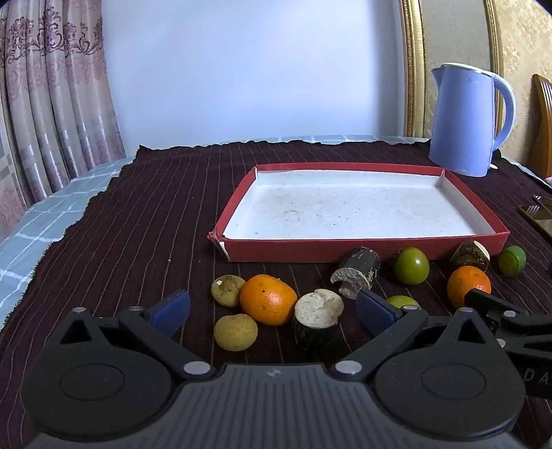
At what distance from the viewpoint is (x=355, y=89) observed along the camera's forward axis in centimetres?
77.1

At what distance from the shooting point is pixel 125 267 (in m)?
0.25

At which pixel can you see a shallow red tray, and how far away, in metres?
(322,248), 0.223 metres

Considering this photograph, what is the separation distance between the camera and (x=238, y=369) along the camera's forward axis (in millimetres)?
59

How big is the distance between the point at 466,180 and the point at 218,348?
1.616 feet

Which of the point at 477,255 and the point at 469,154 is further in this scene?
the point at 469,154

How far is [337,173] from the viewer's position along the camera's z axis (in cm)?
37.0

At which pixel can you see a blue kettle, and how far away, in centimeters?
(465, 121), 36.8 centimeters

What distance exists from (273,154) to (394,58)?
61.2 cm

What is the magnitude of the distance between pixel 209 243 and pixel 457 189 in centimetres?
34.9

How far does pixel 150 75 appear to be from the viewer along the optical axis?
0.83 metres

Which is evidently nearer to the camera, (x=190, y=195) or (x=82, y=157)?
(x=190, y=195)

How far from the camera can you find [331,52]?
0.71 metres

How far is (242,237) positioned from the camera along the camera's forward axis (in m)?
0.28

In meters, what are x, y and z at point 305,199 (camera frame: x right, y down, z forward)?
(0.043, -0.042, 0.348)

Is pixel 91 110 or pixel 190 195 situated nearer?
pixel 190 195

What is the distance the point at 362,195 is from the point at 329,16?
0.74 meters

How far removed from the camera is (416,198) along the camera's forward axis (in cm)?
32.7

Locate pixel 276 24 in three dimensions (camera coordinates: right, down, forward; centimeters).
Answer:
(0.8, -70.8, 68.0)
